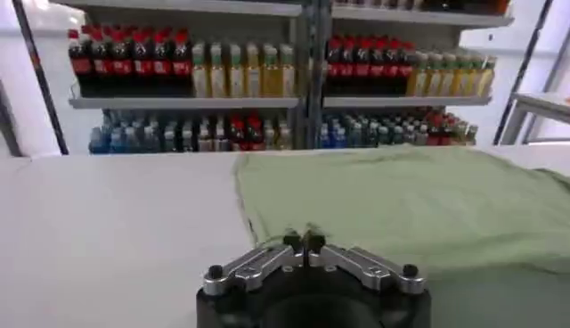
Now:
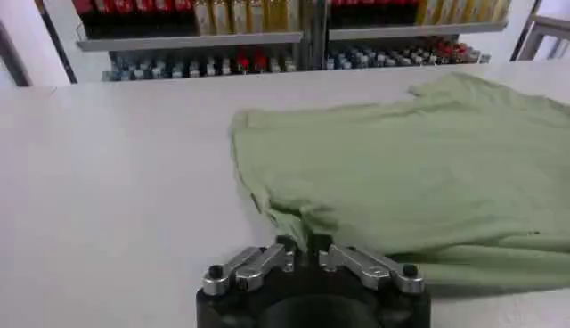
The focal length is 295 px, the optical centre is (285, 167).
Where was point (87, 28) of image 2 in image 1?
[83, 87]
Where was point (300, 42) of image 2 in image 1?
[295, 107]
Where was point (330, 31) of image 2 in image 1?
[325, 98]
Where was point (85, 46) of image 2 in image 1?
[78, 104]
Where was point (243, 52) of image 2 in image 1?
[238, 114]
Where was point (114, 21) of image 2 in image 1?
[111, 81]
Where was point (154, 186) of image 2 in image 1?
[119, 308]
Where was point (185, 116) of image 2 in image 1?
[170, 201]
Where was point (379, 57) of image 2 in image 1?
[372, 124]
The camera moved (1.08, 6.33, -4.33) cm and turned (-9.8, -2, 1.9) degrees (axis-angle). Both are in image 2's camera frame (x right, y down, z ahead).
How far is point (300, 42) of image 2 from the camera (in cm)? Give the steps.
Same point in image 1: (295, 107)
Lens distortion: small
Without the rotation = (295, 107) rotated by (9.8, 2, -1.9) degrees = (303, 51)
Parallax in y = 51 − 42 = 9 px, too small to triangulate
Depth by eye ≈ 129.9 cm
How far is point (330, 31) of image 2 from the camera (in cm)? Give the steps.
Same point in image 1: (325, 98)
Lens distortion: small
Without the rotation = (325, 98) rotated by (9.8, 2, -1.9) degrees = (335, 40)
Parallax in y = 40 − 31 = 9 px, too small to triangulate
Depth by eye ≈ 124.9 cm
